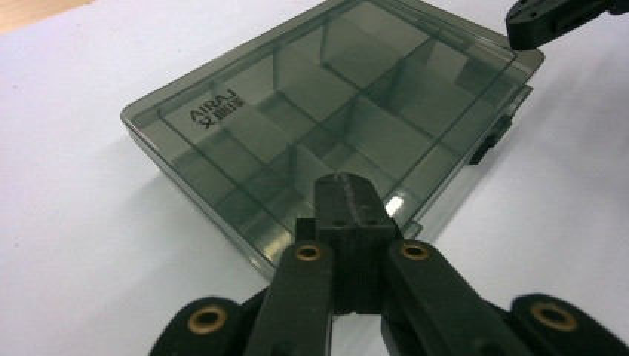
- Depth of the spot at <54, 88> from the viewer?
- Roughly 21.5cm
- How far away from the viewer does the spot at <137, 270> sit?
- Roughly 15.8cm
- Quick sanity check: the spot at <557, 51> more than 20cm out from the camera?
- Yes
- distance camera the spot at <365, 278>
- Roughly 8.1cm
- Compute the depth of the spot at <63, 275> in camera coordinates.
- Roughly 15.4cm
